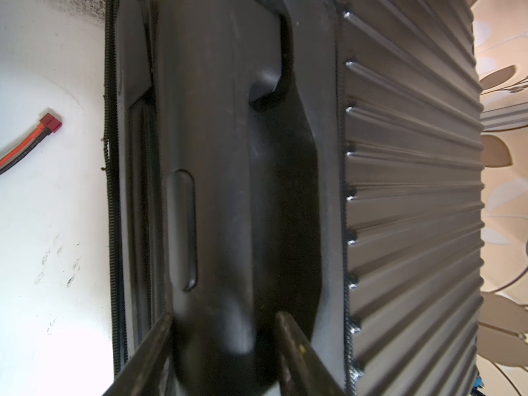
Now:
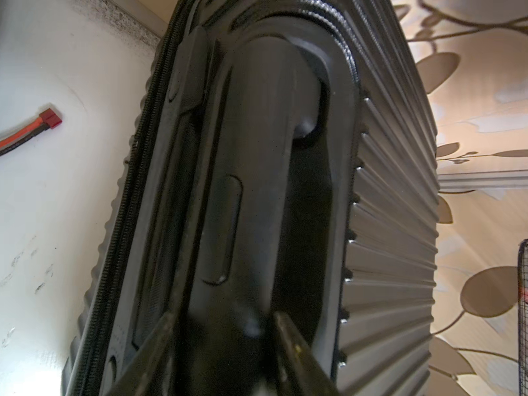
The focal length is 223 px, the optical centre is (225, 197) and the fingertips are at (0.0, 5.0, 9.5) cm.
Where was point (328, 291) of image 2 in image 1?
[326, 261]
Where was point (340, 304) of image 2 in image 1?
[346, 270]
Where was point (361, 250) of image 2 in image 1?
[367, 203]
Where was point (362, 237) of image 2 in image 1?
[366, 188]
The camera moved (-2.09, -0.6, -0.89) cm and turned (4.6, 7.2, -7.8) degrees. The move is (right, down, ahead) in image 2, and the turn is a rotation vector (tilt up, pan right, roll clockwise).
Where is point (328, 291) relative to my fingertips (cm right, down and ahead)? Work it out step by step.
Match in image 1: (326, 261)
Lens distortion: small
Without the rotation = (326, 261) rotated by (-4.6, -7.2, 7.8) degrees = (286, 289)
Disparity in x = 286 − 328 = -42 px
Pixels from centre = 286 − 225 = 61 px
Depth = (focal length × move right − pixels from centre × move ahead) ÷ disparity = (223 × (-2.09) − 61 × (-0.89)) ÷ (-42) = (-466.07 − (-54.29)) ÷ (-42) = -411.78 ÷ (-42) = 9.8 cm
Right of the camera ≈ 4.5 cm
Down from the camera ≈ 3.9 cm
Offset = (right, down, depth) − fingertips = (4.5, 3.9, 9.8) − (0.0, 5.0, 9.5) = (4.5, -1.1, 0.3) cm
If I closed now, would that point be between the fingertips? maybe
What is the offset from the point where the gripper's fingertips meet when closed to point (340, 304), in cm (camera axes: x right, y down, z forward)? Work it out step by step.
Match in image 1: (346, 270)
Lens distortion: small
Without the rotation = (346, 270) rotated by (-4.6, -7.2, 7.8) degrees = (303, 299)
Disparity in x = 303 − 340 = -37 px
Pixels from centre = 303 − 225 = 78 px
Depth = (focal length × move right − pixels from centre × move ahead) ÷ disparity = (223 × (-2.09) − 78 × (-0.89)) ÷ (-37) = (-466.07 − (-69.42)) ÷ (-37) = -396.65 ÷ (-37) = 10.7 cm
Right of the camera ≈ 5.5 cm
Down from the camera ≈ 4.8 cm
Offset = (right, down, depth) − fingertips = (5.5, 4.8, 10.7) − (0.0, 5.0, 9.5) = (5.5, -0.2, 1.2) cm
If I closed now, would that point be between the fingertips? no
